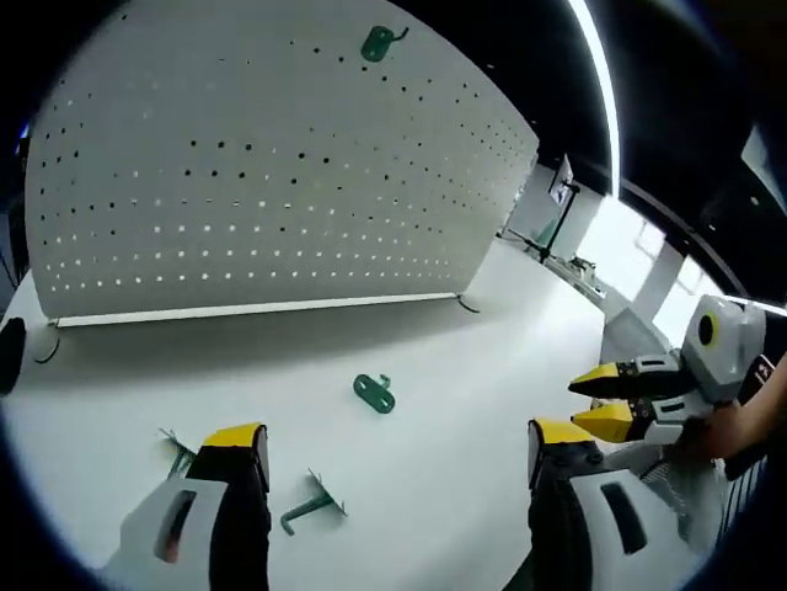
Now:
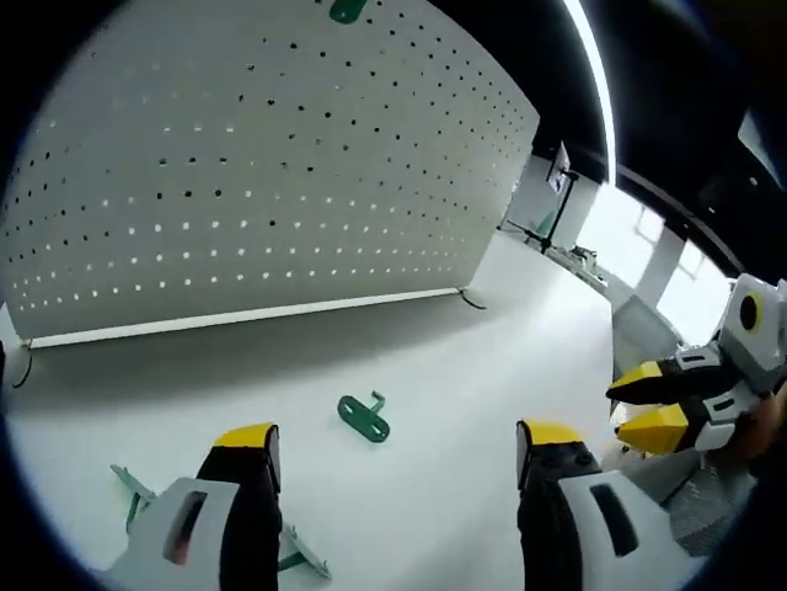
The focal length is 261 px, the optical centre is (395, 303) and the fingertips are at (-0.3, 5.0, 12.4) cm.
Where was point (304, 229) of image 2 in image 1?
[309, 236]
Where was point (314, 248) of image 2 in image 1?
[317, 252]
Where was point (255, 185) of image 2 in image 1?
[268, 196]
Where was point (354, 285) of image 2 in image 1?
[354, 286]
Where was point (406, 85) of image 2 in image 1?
[411, 112]
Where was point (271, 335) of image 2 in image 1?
[279, 326]
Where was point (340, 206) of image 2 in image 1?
[341, 216]
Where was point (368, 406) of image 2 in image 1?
[379, 383]
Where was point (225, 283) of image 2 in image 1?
[238, 280]
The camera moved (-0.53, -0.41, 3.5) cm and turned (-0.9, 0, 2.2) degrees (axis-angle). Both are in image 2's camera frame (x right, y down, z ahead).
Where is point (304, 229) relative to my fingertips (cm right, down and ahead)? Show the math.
In image 1: (309, 236)
Lens distortion: small
Without the rotation = (309, 236) rotated by (0.9, 0, -2.2) degrees = (306, 235)
Shift in y = 235 - 229 = 6 px, too small to triangulate
Depth ≈ 22.4 cm
Right of the camera ≈ -8.5 cm
Down from the camera ≈ -6.8 cm
From the fingertips = (right, down, depth) - fingertips = (-8.5, -6.8, 22.4) - (-0.3, 5.0, 12.4) = (-8.2, -11.8, 10.0) cm
Between the fingers? no
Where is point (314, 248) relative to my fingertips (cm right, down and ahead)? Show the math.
In image 1: (317, 252)
Lens distortion: small
Without the rotation = (317, 252) rotated by (0.9, 0, -2.2) degrees = (315, 251)
Shift in y = 251 - 248 = 3 px, too small to triangulate
Depth ≈ 24.2 cm
Right of the camera ≈ -8.0 cm
Down from the camera ≈ -5.4 cm
From the fingertips = (right, down, depth) - fingertips = (-8.0, -5.4, 24.2) - (-0.3, 5.0, 12.4) = (-7.7, -10.4, 11.8) cm
Between the fingers? no
